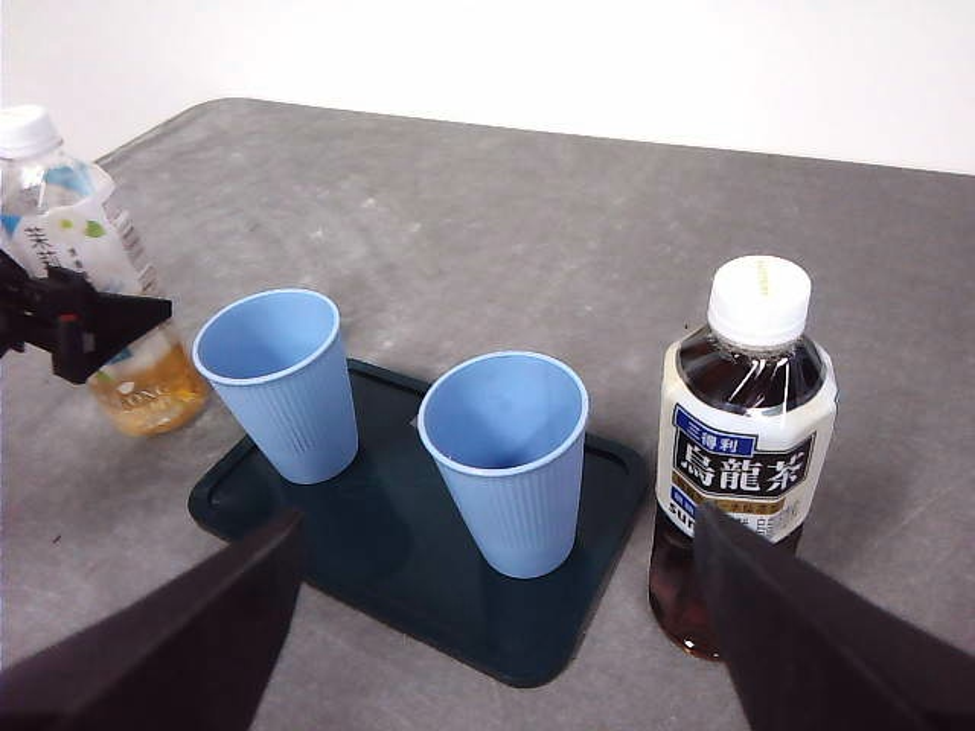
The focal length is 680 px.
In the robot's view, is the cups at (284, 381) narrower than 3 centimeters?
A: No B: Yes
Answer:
A
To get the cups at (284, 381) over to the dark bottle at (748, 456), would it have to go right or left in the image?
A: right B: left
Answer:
A
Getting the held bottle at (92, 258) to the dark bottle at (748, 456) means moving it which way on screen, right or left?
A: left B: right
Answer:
B
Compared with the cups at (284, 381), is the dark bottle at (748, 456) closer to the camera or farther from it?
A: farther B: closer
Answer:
B
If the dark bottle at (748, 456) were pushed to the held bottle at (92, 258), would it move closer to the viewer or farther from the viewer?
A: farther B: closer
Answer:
A
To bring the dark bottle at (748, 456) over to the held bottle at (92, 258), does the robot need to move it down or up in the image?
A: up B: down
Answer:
A
